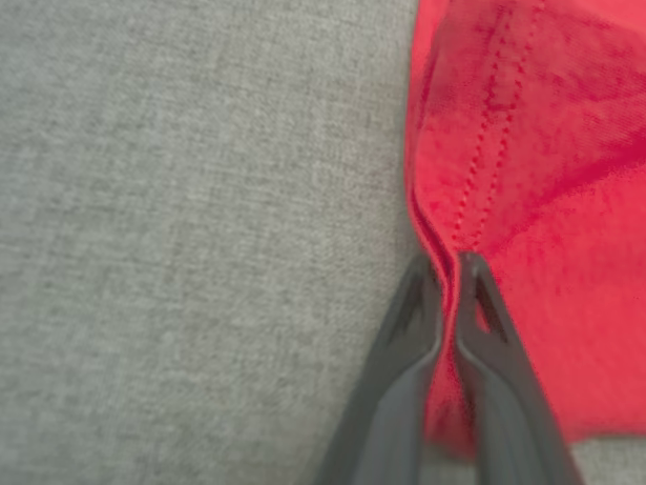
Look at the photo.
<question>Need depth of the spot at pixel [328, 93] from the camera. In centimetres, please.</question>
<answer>11.8 centimeters</answer>
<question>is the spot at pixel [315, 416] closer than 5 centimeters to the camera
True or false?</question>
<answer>false</answer>
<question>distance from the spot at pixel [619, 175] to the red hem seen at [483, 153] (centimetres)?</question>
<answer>3.6 centimeters</answer>
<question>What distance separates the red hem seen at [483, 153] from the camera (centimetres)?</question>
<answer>11.0 centimeters</answer>
